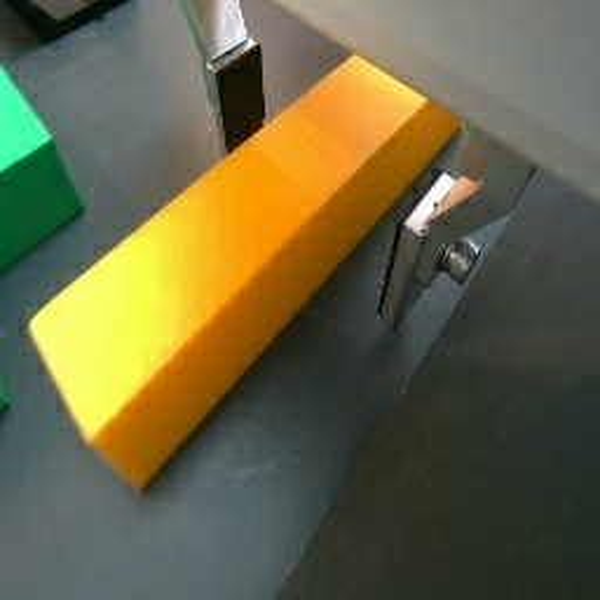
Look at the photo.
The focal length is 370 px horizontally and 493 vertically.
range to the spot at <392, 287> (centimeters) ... 12
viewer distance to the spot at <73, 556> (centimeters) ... 11
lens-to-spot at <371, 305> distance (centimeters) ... 15
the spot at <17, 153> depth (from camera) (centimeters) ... 14
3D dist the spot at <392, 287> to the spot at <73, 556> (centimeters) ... 12
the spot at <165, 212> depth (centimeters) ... 12
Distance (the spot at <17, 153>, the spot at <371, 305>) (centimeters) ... 15
